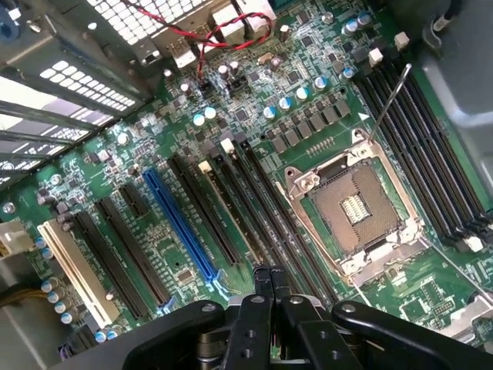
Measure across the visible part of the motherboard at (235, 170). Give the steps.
True size ≈ 31.9 cm
Endpoints: (41, 169), (475, 173)
Size in the image = √((475 - 41)² + (173 - 169)²) = 434 px
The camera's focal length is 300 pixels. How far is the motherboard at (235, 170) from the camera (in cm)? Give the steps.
Depth = focal length × true size / size in the image = 300 × 31.9 / 434 = 22.1 cm
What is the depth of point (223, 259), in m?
0.226
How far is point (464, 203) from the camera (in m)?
0.220
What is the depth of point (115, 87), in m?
0.168
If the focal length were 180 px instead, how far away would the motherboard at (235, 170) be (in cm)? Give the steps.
Depth = focal length × true size / size in the image = 180 × 31.9 / 434 = 13.2 cm
